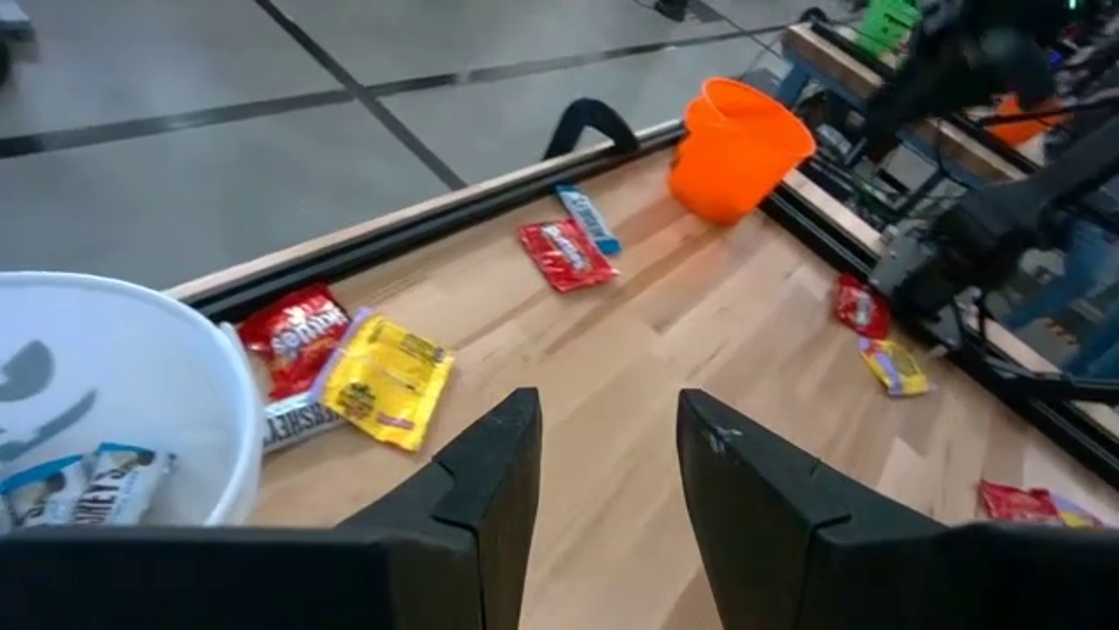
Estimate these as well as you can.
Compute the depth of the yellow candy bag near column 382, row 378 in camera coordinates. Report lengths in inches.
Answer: About 14.3 inches.
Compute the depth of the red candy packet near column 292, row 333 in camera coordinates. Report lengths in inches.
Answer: About 14.1 inches.
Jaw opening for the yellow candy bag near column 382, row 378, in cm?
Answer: roughly 7.1 centimetres
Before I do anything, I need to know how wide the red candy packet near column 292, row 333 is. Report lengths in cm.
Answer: 5.6 centimetres wide.
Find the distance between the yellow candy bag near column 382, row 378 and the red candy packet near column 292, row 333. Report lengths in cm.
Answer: Roughly 6.3 centimetres.
